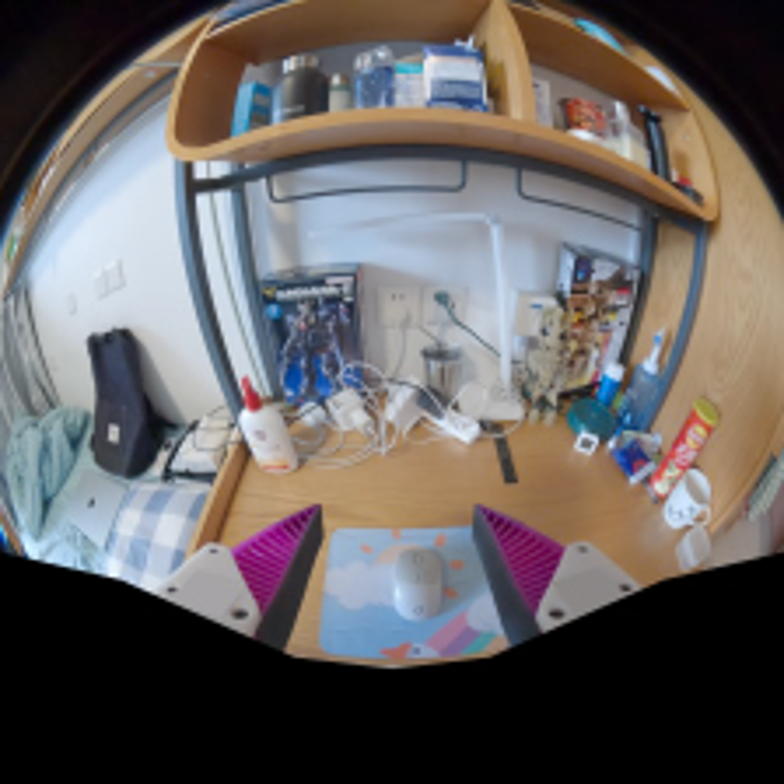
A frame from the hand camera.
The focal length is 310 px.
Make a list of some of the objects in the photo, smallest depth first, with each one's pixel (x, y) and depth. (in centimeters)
- blue mouse pad: [358, 621]; 32.1 cm
- white computer mouse: [414, 572]; 34.7 cm
- white bottle with red nozzle: [264, 428]; 46.7 cm
- blue snack packet: [628, 456]; 48.0 cm
- robot model box: [313, 313]; 54.8 cm
- white cable: [376, 446]; 59.0 cm

